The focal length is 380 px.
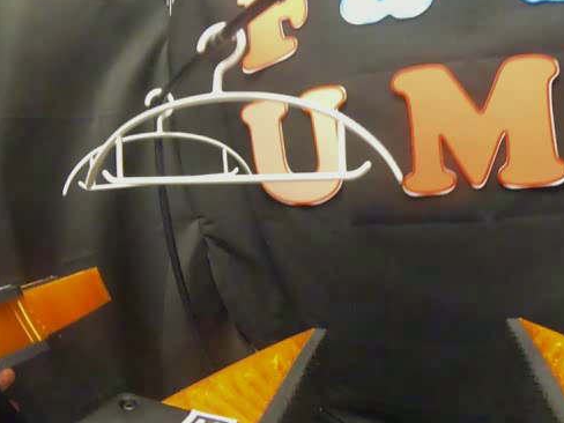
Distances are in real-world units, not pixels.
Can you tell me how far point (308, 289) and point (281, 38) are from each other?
70.0cm

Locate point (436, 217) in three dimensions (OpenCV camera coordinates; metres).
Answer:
(0.313, 0.019, 0.713)

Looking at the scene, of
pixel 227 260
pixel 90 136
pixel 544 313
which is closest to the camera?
pixel 544 313

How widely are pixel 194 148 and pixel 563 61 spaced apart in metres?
1.00

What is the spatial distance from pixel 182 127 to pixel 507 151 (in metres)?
0.86

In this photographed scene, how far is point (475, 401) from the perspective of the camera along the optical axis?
2.674 feet

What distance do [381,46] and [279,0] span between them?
498mm

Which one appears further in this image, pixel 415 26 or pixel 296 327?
pixel 296 327

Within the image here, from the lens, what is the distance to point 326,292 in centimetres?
92.1

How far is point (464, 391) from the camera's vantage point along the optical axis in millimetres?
823

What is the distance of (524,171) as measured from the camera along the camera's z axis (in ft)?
1.93

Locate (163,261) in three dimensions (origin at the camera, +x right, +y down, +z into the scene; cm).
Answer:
(-37.7, 17.8, 112.3)

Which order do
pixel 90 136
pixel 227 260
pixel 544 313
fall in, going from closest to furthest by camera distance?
1. pixel 544 313
2. pixel 90 136
3. pixel 227 260

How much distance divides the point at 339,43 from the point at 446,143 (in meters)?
0.34

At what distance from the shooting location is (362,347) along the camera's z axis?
3.056 feet

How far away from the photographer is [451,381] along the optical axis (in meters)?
0.83

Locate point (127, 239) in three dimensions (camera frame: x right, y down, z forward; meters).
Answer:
(-0.464, 0.102, 1.043)

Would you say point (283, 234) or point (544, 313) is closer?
point (544, 313)

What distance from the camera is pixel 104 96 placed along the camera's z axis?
34.81 inches

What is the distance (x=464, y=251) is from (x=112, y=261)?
924 mm

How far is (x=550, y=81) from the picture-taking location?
1.703 ft

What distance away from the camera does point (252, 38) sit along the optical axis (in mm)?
829

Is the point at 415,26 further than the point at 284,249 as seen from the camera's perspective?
No
